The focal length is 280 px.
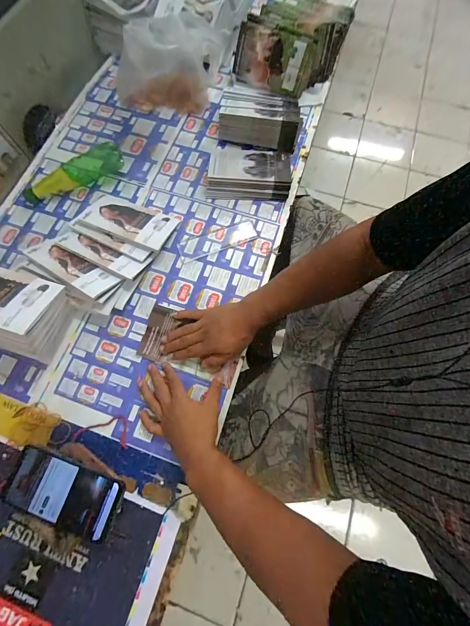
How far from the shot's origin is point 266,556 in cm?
31.4

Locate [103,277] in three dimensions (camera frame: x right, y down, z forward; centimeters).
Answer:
(-24.3, -6.8, 50.9)

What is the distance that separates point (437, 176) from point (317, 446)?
170.5 cm

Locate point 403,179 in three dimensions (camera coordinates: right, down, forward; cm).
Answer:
(90.0, -72.2, 149.5)

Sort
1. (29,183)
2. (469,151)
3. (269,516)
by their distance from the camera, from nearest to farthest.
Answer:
(269,516), (29,183), (469,151)

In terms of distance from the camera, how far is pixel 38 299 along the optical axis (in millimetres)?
443

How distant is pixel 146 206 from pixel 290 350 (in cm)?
42.5

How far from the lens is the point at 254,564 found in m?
0.314

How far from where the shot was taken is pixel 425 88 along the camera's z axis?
1660mm

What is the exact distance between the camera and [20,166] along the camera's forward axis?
64.6 cm

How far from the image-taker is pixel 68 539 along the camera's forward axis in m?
0.397

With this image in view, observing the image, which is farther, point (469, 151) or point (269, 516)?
point (469, 151)

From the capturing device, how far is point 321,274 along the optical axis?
0.427m

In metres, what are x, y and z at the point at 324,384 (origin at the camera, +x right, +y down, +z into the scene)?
(0.139, 0.110, 0.459)

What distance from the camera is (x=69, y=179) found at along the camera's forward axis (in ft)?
1.866

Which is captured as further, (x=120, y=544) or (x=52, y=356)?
(x=52, y=356)

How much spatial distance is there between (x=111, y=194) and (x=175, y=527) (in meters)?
0.624

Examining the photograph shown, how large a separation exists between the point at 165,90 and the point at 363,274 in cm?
64.3

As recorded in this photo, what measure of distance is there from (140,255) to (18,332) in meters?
0.232

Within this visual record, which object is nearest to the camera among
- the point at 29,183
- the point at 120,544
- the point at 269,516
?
the point at 269,516

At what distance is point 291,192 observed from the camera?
612mm

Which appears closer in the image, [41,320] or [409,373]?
[409,373]

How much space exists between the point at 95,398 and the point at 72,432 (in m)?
0.060
